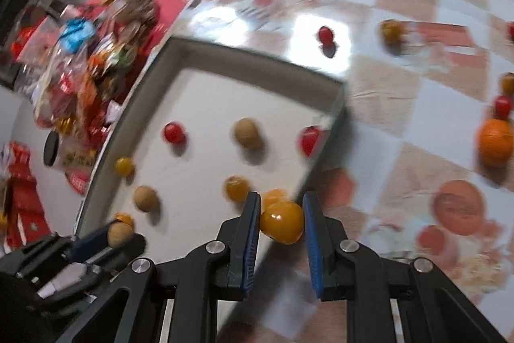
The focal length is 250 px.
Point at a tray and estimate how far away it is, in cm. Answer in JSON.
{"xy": [202, 85], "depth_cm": 24.9}
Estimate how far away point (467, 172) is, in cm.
15.4
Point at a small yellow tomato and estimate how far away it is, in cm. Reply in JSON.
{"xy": [282, 219], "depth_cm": 11.0}
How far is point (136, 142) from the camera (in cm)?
25.6
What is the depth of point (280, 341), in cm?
15.7
